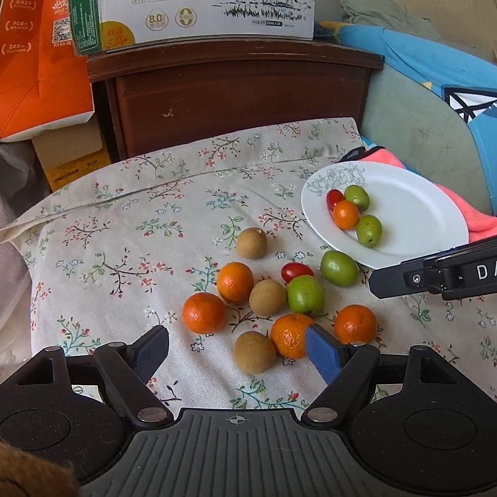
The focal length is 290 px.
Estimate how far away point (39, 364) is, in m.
0.07
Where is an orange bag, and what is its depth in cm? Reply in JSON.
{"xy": [39, 69], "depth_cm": 29.4}
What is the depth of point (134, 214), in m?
0.32
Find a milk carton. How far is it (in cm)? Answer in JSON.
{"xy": [195, 14], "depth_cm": 29.4}
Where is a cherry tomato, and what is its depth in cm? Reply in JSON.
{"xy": [296, 271], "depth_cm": 23.2}
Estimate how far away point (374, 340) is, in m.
0.20
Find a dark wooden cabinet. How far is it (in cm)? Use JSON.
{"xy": [237, 95], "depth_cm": 36.8}
